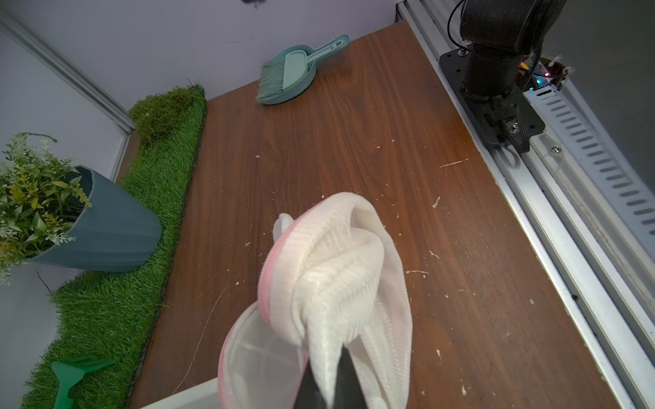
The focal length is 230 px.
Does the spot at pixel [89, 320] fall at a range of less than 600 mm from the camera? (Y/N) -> Y
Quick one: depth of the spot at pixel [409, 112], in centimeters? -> 38.0 cm
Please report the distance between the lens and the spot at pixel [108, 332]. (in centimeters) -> 35.0 cm
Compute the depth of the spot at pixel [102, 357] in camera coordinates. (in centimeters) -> 33.8 cm
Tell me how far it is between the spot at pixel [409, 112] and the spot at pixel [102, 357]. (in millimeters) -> 591 mm
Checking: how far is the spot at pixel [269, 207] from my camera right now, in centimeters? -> 37.8 cm
